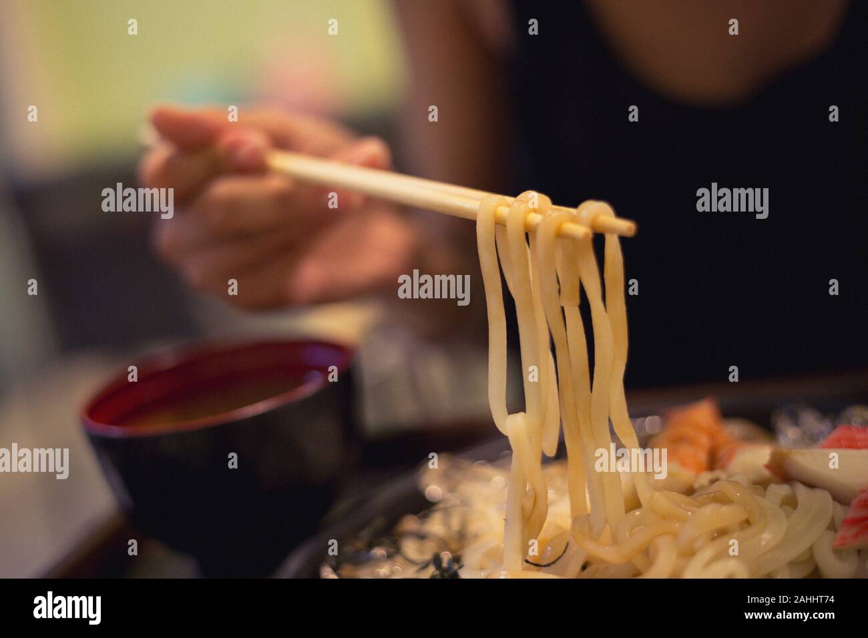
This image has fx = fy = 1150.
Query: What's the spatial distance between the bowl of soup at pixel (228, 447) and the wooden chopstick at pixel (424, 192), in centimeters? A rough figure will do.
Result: approximately 13 centimeters
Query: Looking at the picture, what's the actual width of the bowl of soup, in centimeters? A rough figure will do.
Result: approximately 11 centimeters
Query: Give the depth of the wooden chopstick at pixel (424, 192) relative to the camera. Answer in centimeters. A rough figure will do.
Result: approximately 45 centimeters
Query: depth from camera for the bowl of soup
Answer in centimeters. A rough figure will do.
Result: approximately 46 centimeters
